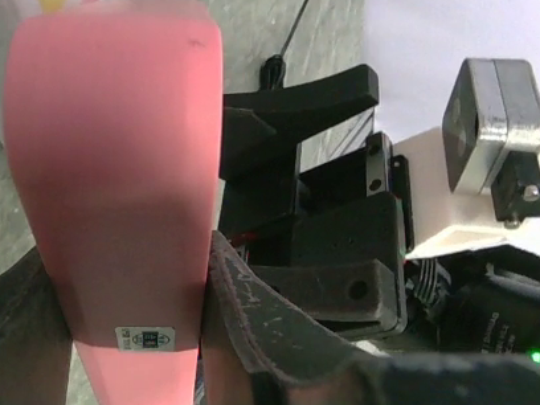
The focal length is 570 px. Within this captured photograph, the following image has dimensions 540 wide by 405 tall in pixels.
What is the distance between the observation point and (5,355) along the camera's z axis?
74 millimetres

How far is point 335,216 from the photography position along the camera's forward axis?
0.26 meters

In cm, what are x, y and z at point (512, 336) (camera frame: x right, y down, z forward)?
(10.0, 5.6, 26.7)

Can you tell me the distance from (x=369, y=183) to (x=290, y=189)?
0.04m

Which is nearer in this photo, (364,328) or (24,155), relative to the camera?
(24,155)

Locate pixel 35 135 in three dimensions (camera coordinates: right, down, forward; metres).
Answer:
(-0.035, -0.010, 0.080)

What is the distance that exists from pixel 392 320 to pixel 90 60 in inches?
6.37

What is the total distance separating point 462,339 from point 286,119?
129 mm

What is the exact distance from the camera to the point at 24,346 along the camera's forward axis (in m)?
0.09

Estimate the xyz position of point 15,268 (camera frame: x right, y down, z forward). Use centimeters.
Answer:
(-4.9, 1.3, 10.4)

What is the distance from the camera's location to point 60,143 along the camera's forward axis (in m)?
0.08

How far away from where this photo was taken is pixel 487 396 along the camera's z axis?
1.42 inches

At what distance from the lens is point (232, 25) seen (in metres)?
0.42

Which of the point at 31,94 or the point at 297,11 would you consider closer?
the point at 31,94

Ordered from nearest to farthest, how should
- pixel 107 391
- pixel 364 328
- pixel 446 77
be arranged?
1. pixel 107 391
2. pixel 364 328
3. pixel 446 77

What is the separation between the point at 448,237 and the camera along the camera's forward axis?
0.805ft

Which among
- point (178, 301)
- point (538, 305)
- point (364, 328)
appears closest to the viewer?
point (178, 301)

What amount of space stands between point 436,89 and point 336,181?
1.811 feet

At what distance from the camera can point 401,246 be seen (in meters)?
0.24

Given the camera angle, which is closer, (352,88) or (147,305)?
(147,305)

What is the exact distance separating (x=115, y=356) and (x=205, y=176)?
0.220 feet

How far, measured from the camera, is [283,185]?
0.948 ft

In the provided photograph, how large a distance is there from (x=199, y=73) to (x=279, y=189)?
8.15 inches
